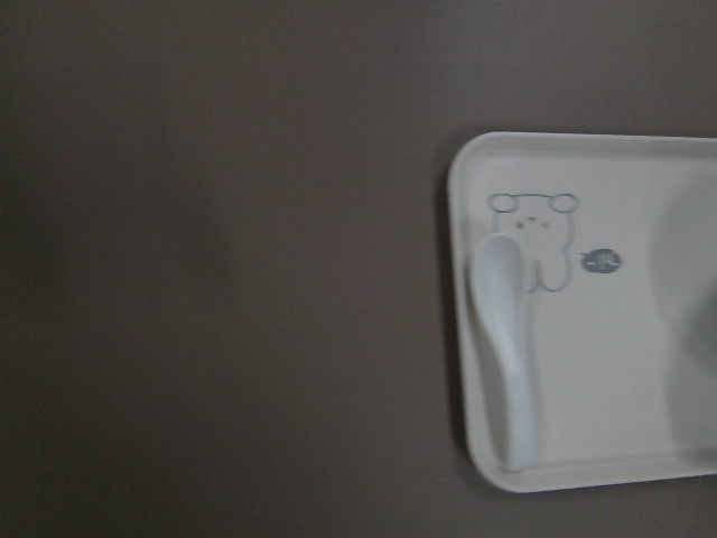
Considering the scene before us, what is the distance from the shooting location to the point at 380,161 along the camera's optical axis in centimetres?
32.2

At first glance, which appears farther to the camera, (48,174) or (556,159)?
(556,159)

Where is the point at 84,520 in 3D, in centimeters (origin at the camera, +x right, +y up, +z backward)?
(-15.4, -14.0, -29.2)

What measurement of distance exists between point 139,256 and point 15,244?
67 millimetres

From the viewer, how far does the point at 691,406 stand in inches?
13.64

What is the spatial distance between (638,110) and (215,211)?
28.4cm

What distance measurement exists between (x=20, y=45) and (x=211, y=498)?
281 mm

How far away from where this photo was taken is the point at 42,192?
0.294 metres

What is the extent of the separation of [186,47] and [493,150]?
0.644ft

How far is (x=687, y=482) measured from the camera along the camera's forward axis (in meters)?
0.345

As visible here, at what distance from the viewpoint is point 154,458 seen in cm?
29.8

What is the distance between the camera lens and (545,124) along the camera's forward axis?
0.339 metres

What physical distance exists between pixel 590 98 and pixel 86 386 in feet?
1.178

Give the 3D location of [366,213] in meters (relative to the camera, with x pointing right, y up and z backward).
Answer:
(0.005, 0.036, -0.319)

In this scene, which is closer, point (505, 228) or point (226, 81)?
point (226, 81)

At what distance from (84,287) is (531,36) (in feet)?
1.039

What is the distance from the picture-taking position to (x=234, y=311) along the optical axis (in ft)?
1.005

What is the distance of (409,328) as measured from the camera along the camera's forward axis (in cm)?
32.1

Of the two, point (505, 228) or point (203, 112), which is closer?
point (203, 112)

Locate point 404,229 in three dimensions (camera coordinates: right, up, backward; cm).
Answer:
(2.8, 2.7, -32.2)

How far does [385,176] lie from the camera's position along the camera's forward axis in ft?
1.056
